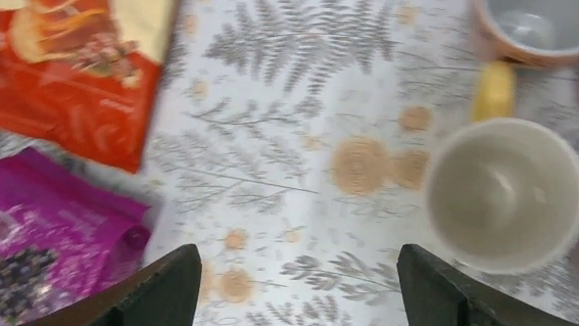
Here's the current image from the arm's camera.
> Tell me the sideways distance I'd have to cover to line up with the yellow handle seen at (x=493, y=94). Reply in plain English.
10.3 centimeters right to line up with the yellow handle seen at (x=493, y=94).
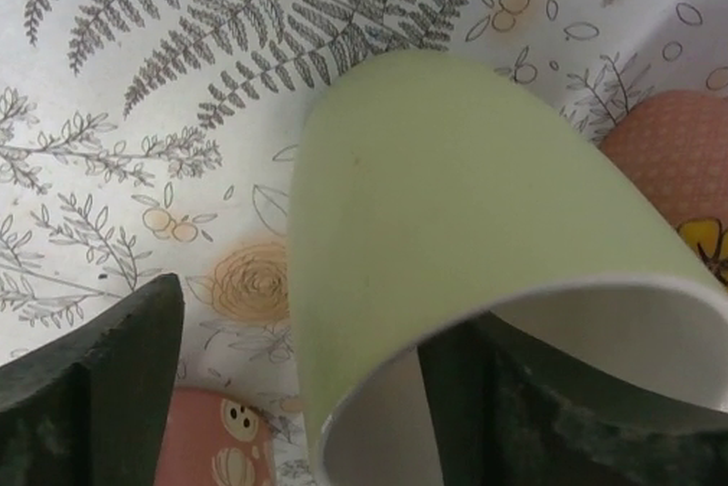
> Tell me the sideways distance I'd have to cover to line up with the light green mug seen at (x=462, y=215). Reply in plain English.
2.8 centimeters right to line up with the light green mug.
